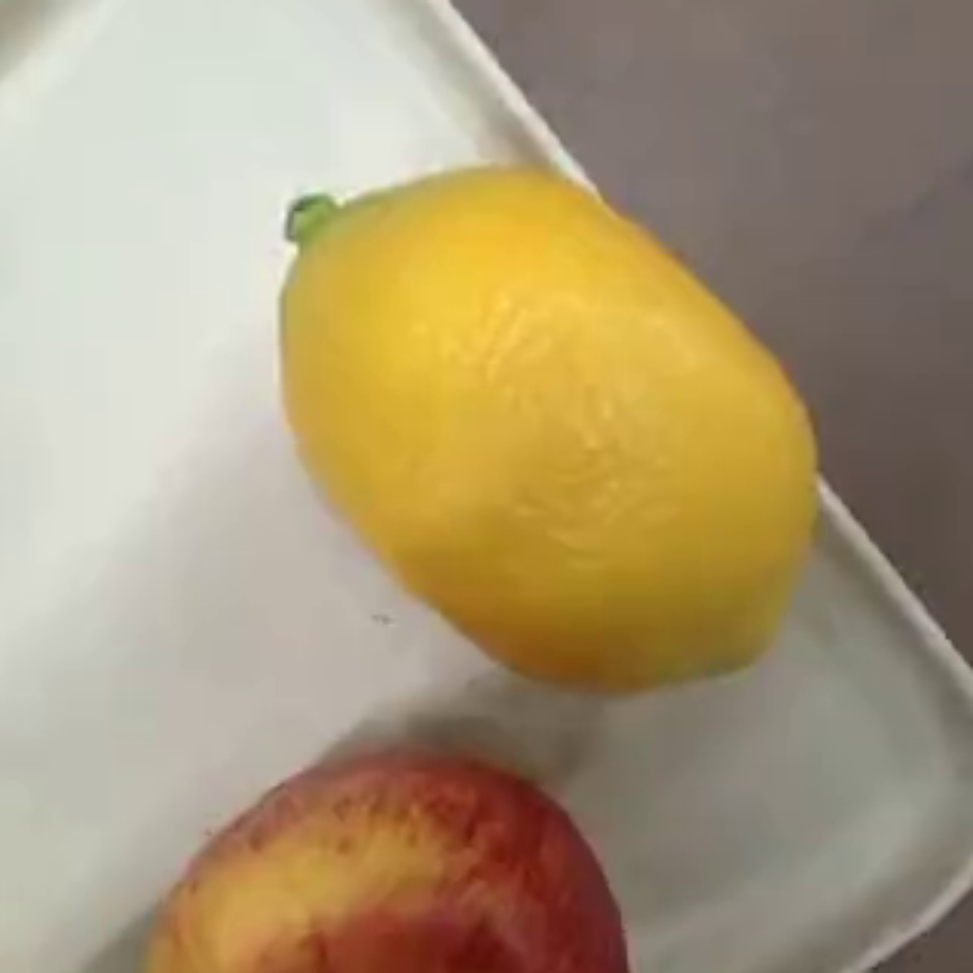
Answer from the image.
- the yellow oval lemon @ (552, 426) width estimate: 5.5 centimetres
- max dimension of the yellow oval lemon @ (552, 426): 9.4 centimetres
